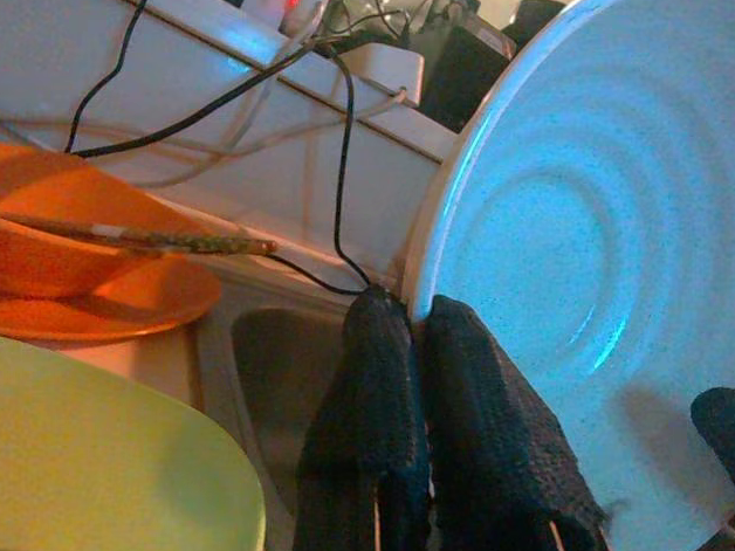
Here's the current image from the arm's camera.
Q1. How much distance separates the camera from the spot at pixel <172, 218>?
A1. Approximately 37.0 centimeters

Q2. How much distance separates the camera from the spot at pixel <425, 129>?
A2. Approximately 55.3 centimeters

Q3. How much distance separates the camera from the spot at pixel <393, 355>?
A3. Approximately 7.0 centimeters

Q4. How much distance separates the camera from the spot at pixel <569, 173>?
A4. Approximately 14.4 centimeters

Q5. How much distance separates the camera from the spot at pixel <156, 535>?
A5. Approximately 16.9 centimeters

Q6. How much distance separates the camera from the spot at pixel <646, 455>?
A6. Approximately 16.3 centimeters

